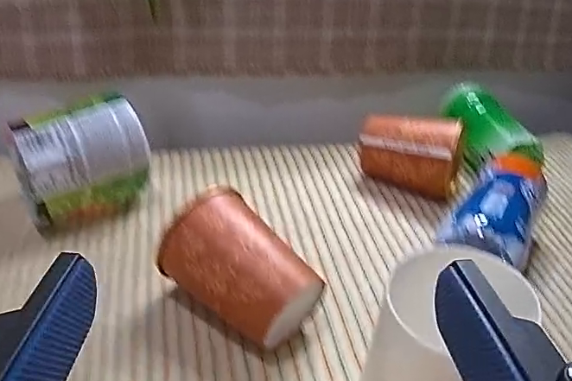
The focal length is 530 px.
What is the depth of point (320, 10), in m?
0.507
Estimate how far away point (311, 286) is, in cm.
28.6
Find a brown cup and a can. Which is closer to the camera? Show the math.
Brown cup: at (222, 255), depth ≈ 29.3 cm
Can: at (83, 157), depth ≈ 36.6 cm
Depths: 29.3 < 36.6
Answer: brown cup
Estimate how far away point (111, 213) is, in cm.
40.9
